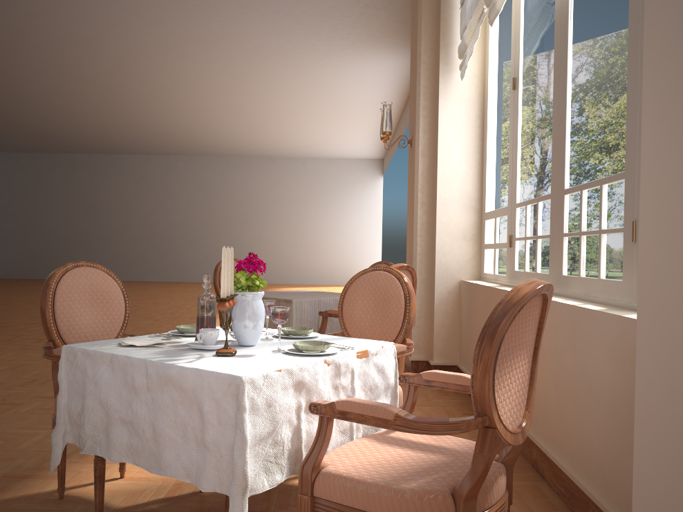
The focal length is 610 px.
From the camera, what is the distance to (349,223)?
762 inches

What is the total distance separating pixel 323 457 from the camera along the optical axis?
158cm

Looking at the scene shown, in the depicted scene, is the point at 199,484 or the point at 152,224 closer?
the point at 199,484

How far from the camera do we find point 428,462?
5.33ft

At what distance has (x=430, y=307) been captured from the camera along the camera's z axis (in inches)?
194

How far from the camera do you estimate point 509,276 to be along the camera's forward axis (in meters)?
3.90

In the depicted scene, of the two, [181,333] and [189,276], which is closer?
[181,333]

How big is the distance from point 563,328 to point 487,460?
1253 millimetres

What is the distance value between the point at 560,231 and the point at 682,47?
2.05m

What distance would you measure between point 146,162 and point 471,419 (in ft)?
63.7

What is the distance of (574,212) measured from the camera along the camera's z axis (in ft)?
9.35

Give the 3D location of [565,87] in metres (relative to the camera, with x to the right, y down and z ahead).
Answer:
(1.08, -0.82, 2.97)

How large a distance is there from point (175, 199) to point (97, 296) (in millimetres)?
17436

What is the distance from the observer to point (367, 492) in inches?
58.1

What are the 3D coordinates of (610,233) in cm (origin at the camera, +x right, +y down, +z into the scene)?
(106, -9, 243)

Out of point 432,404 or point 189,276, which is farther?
point 189,276

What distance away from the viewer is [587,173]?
2695 mm

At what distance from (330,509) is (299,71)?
945cm

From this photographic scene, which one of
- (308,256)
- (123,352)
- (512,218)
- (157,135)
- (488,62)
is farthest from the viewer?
(308,256)

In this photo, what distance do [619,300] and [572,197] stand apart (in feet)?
2.29

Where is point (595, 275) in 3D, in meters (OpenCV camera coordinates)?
(1.07, 0.08, 2.59)

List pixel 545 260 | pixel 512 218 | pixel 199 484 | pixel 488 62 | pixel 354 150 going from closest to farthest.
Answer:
pixel 199 484 → pixel 545 260 → pixel 512 218 → pixel 488 62 → pixel 354 150

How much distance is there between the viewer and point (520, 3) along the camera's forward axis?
3.78 meters
